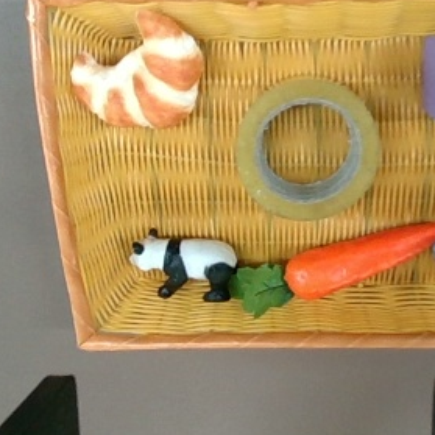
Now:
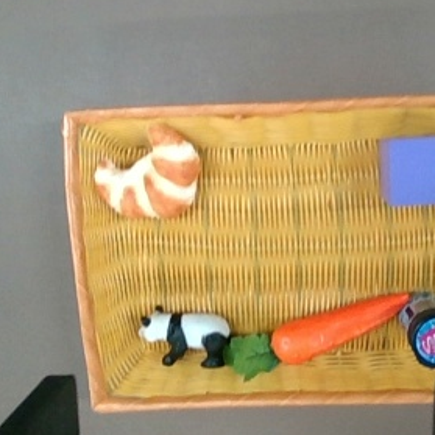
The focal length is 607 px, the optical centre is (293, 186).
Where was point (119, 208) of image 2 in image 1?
[103, 114]
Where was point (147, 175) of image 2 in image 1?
[137, 75]
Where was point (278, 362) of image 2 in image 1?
[291, 296]
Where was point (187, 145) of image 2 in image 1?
[187, 38]
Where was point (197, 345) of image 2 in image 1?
[198, 275]
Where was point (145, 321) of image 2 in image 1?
[138, 248]
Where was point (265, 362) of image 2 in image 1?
[277, 296]
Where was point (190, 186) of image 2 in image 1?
[191, 90]
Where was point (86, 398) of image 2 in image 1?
[71, 333]
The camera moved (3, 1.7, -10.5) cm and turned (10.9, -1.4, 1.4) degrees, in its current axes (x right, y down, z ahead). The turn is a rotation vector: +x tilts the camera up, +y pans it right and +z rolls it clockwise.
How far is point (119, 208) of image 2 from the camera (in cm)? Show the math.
Match in image 1: (103, 114)
Lens distortion: small
Without the rotation = (103, 114) rotated by (-10.9, 1.4, -1.4) degrees = (120, 234)
Disparity in y = 234 - 208 = 26 px
Pixels from centre = 234 - 186 = 48 px
Depth = (focal length * move down - pixels from centre * move ahead) / disparity = (607 * 1.7 - 48 * (-10.5)) / 26 = (1031.9 - (-504)) / 26 = 1535.9 / 26 = 59.1 cm
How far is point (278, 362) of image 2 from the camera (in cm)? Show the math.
Match in image 1: (291, 296)
Lens distortion: small
Without the rotation = (291, 296) rotated by (-10.9, 1.4, -1.4) degrees = (310, 421)
Disparity in y = 421 - 362 = 59 px
Pixels from centre = 421 - 186 = 235 px
Depth = (focal length * move down - pixels from centre * move ahead) / disparity = (607 * 1.7 - 235 * (-10.5)) / 59 = (1031.9 - (-2467.5)) / 59 = 3499.4 / 59 = 59.3 cm
